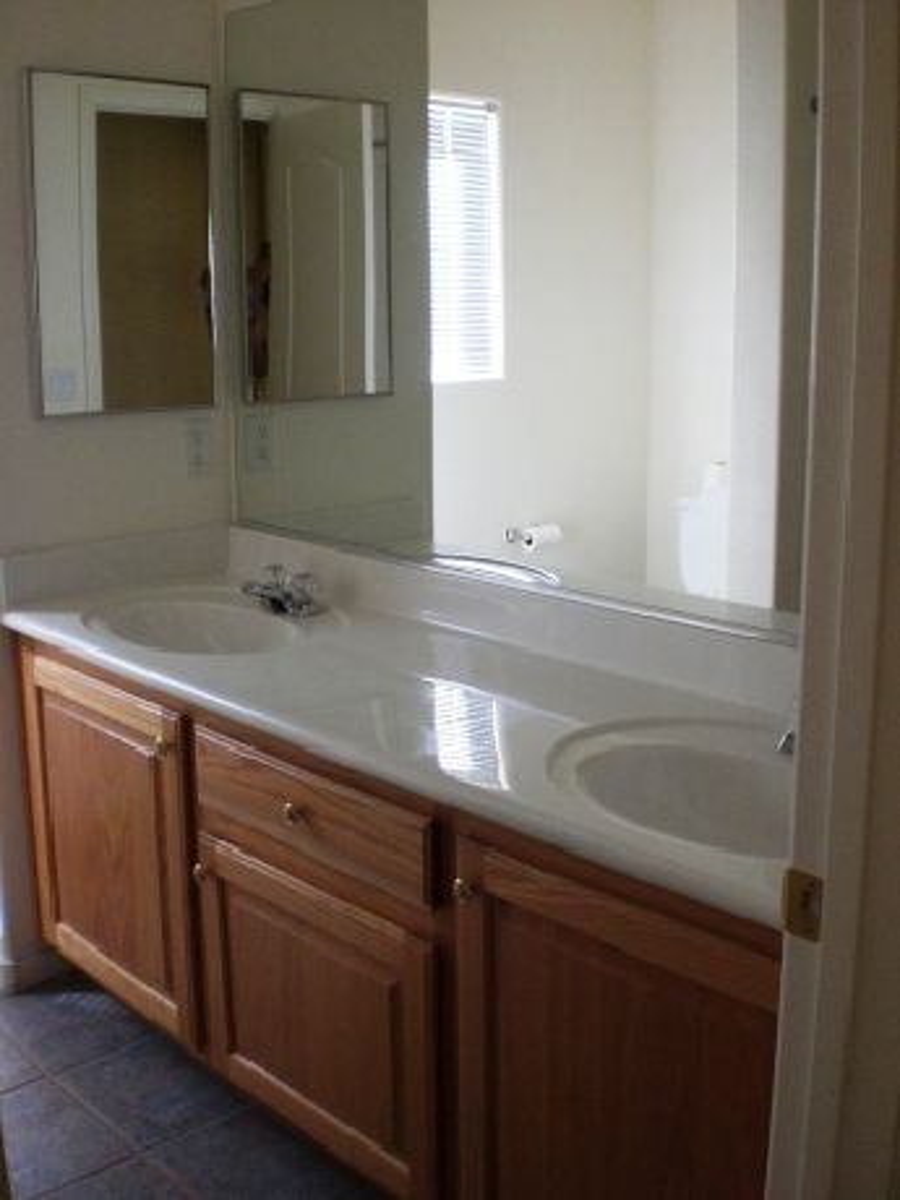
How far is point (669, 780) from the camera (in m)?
1.833
